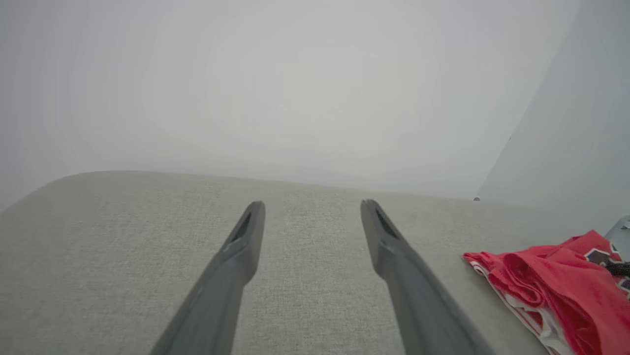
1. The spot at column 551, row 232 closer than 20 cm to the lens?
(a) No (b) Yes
(a) No
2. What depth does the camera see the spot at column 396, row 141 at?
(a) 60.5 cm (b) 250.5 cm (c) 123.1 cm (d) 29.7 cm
(a) 60.5 cm
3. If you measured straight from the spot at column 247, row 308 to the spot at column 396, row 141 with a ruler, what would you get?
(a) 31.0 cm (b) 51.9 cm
(b) 51.9 cm
